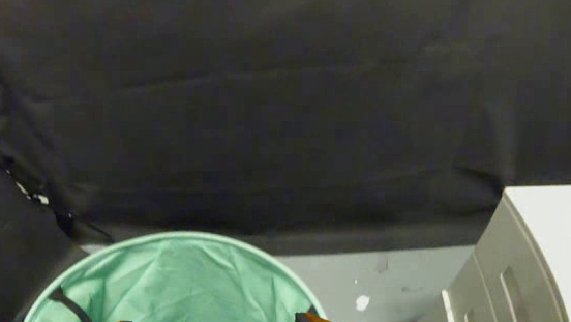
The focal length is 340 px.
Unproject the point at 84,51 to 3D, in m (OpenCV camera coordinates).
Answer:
(-0.445, -0.305, 0.626)

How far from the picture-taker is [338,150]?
0.885 meters

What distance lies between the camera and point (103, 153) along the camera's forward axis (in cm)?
81.1

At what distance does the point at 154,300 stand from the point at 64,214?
71.2cm

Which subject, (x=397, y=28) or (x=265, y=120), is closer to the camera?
(x=397, y=28)

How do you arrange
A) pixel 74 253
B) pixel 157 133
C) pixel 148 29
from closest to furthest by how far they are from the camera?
pixel 148 29 → pixel 157 133 → pixel 74 253

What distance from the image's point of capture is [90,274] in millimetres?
387

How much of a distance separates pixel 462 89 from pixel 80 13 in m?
0.960

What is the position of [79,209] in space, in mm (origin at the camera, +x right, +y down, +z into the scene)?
(-679, 178, 932)

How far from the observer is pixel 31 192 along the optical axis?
2.708 ft

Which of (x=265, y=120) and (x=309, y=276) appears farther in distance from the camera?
(x=309, y=276)

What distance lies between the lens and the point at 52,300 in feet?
1.037

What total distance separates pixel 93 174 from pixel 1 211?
1.081 feet

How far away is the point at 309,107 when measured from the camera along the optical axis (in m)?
0.797

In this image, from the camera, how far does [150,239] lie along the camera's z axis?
0.437 metres

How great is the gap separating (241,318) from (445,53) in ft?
2.665

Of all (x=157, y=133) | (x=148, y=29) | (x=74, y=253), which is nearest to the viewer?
(x=148, y=29)

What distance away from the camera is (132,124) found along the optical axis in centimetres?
76.9

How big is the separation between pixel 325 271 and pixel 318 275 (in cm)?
3.1

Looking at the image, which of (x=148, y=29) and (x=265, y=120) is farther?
(x=265, y=120)

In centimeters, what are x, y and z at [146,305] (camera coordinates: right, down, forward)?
(-22.2, 27.6, 46.7)

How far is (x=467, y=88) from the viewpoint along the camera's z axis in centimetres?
78.7

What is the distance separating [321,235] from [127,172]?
699 millimetres
